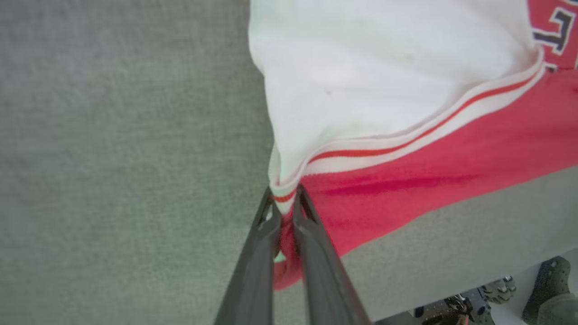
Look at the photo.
Question: Does the spot at column 72, row 51 lie farther from the camera than the spot at column 137, row 257?
Answer: no

Question: The spot at column 72, row 51 and the spot at column 137, row 257: distance?
Answer: 0.112 metres

Question: Need depth of the spot at column 160, row 47 from the camera.
Answer: 0.106 metres

